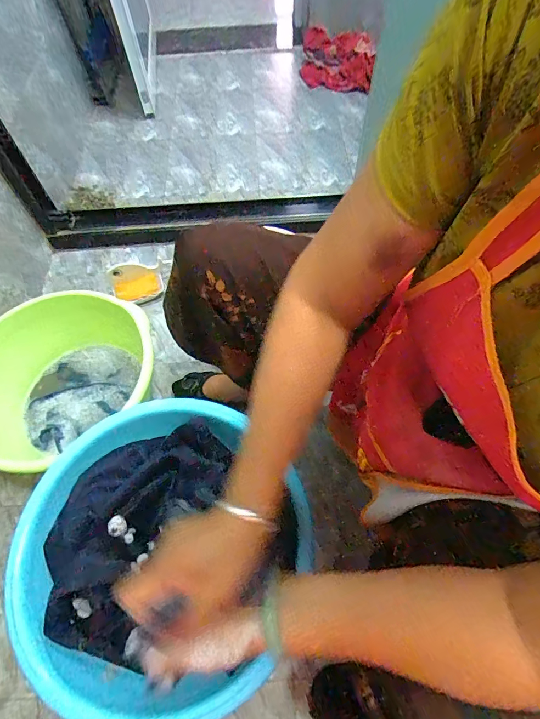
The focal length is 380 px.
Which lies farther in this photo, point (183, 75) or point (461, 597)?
point (183, 75)

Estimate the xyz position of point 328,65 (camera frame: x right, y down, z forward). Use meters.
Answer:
(0.230, -1.161, 1.489)

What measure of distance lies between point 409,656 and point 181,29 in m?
2.129

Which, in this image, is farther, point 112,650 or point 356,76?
point 356,76

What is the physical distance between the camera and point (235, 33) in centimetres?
169.3

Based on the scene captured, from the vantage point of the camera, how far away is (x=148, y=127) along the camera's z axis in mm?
1338

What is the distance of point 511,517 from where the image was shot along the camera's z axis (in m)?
0.352

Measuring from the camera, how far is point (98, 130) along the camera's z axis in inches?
52.41

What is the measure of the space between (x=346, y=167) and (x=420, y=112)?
1.136 meters

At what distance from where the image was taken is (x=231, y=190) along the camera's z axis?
47.13 inches

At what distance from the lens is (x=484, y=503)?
0.375 metres

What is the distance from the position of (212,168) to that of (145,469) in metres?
1.059

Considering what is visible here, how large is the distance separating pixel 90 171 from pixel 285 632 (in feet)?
4.502

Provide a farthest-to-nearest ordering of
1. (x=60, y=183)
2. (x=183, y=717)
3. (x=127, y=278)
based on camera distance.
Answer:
(x=60, y=183), (x=127, y=278), (x=183, y=717)

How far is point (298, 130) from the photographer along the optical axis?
1.368 metres

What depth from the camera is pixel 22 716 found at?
0.606 metres

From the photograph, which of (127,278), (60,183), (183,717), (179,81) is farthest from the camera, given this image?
(179,81)

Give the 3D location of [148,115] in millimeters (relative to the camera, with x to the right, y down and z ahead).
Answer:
(-434, -875, 1354)

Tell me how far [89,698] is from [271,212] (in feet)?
3.381

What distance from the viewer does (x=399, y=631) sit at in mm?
273

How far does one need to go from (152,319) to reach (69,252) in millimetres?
349

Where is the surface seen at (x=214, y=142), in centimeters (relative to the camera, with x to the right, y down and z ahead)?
(-19.0, -75.0, 130.1)

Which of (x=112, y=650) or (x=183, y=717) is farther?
(x=112, y=650)
